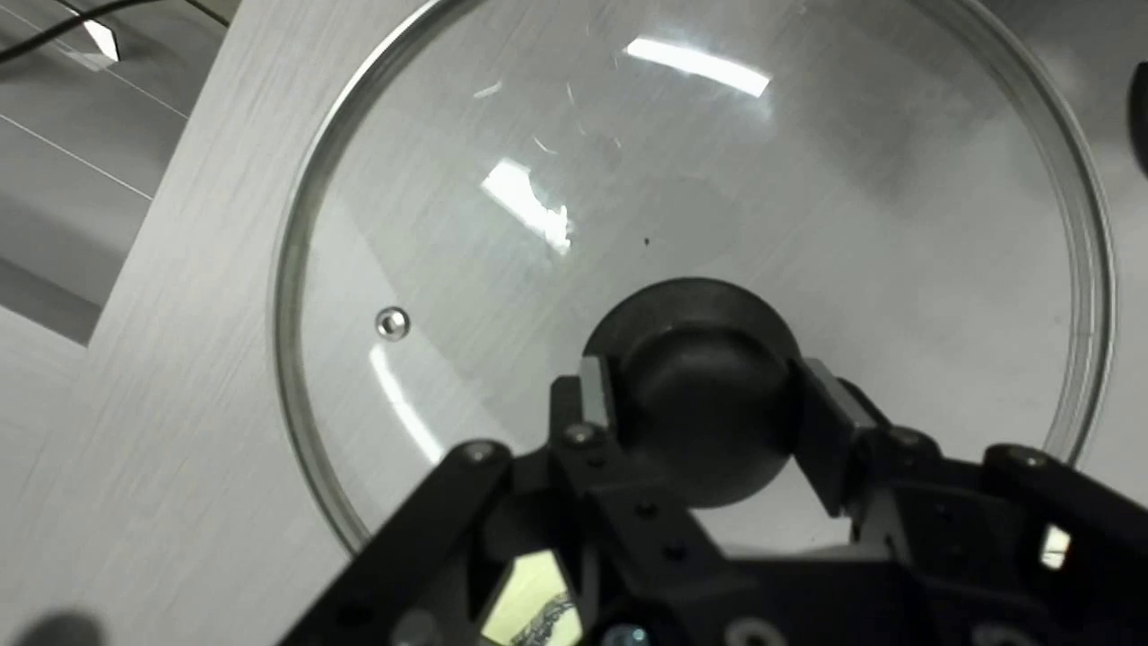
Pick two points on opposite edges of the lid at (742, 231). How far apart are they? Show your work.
Physical span ≈ 23.8 cm
Endpoints: (275, 289), (1096, 188)
Span in pixels = √((1096 - 275)² + (289 - 188)²) = 827 px
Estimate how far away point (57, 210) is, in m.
0.504
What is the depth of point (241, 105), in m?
0.325
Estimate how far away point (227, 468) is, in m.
0.430
